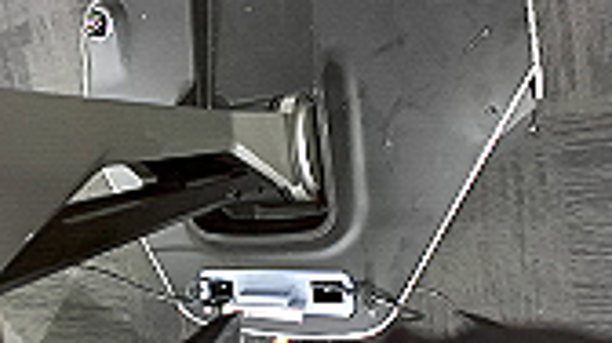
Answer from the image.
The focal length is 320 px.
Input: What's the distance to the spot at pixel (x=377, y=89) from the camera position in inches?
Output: About 15.1 inches.
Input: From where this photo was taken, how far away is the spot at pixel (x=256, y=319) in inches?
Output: About 17.2 inches.
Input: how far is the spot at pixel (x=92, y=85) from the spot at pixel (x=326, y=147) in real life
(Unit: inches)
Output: About 17.1 inches.
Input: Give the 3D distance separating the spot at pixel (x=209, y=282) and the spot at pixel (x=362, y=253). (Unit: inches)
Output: About 9.1 inches.
